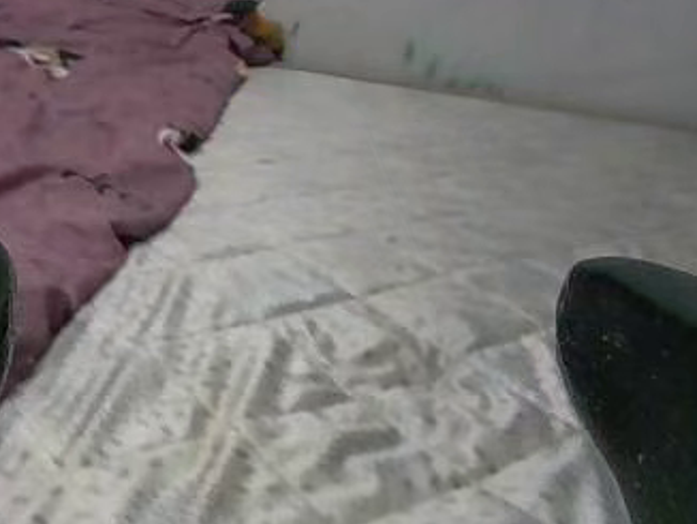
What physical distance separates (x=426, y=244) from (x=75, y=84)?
0.484 m

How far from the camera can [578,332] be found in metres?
0.103

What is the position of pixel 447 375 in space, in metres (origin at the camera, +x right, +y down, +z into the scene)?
(0.063, 0.073, 0.581)

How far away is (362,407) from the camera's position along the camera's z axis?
1.734 feet

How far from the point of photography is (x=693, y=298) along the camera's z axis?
87 mm

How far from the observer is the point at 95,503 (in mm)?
410

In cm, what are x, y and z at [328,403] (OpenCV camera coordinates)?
(-1.3, 8.4, 52.7)

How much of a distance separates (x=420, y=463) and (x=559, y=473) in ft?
0.254

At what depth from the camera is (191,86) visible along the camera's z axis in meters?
1.083

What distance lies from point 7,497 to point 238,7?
3.460 feet

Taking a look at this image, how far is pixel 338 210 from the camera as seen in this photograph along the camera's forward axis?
0.824 m

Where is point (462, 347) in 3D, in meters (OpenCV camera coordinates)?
(0.077, 0.058, 0.619)

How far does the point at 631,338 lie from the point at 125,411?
42.3cm

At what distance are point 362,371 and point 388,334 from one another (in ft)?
0.184

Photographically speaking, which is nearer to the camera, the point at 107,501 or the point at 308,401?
the point at 107,501

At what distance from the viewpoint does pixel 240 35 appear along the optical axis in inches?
51.46

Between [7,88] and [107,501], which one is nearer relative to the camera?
[107,501]

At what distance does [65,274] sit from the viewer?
0.578 metres

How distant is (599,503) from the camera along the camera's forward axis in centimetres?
48.4

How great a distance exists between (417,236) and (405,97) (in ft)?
1.829

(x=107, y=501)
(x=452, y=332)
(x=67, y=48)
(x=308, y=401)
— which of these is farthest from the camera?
(x=67, y=48)

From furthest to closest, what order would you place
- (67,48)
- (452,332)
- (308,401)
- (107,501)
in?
(67,48), (452,332), (308,401), (107,501)

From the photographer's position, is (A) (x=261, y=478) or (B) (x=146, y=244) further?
(B) (x=146, y=244)
